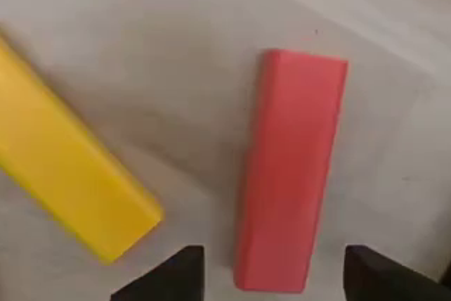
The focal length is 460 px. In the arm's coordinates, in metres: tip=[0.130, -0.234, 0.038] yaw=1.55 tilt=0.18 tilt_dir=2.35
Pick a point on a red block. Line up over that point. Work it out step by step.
Red block: at (291, 169)
Going straight down, the gripper lands at: (257, 219)
Gap right in the picture ≈ 0.011 m
Gap up in the picture ≈ 0.016 m
Picture right, in the arm's axes = (cos(yaw), sin(yaw)) = (cos(1.55), sin(1.55)) = (0.021, 1.000)
Picture up, in the arm's axes = (-sin(yaw), cos(yaw)) = (-1.000, 0.021)
Move = gap right · picture right + gap up · picture up = 0.011 · (0.021, 1.000) + 0.016 · (-1.000, 0.021) = (-0.016, 0.011) m
New position = tip + move = (0.130, -0.234) + (-0.016, 0.011) = (0.114, -0.223) m
Distance to move = √((-0.016)² + 0.011²) = 0.019 m
Lined up to begin with (within 0.02 m)? 0.019 < 0.02, so yes
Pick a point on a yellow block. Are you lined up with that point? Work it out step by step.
Yellow block: at (35, 137)
Going straight down, the gripper lands at: (257, 219)
Gap right in the picture ≈ -0.064 m
Gap up in the picture ≈ 0.027 m
Picture right, in the arm's axes = (cos(yaw), sin(yaw)) = (cos(1.55), sin(1.55)) = (0.021, 1.000)
Picture up, in the arm's axes = (-sin(yaw), cos(yaw)) = (-1.000, 0.021)
Move = gap right · picture right + gap up · picture up = -0.064 · (0.021, 1.000) + 0.027 · (-1.000, 0.021) = (-0.028, -0.063) m
New position = tip + move = (0.130, -0.234) + (-0.028, -0.063) = (0.102, -0.297) m
Distance to move = √((-0.028)² + (-0.063)²) = 0.069 m
Lined up (within 0.02 m)? 0.069 ≥ 0.02, so no
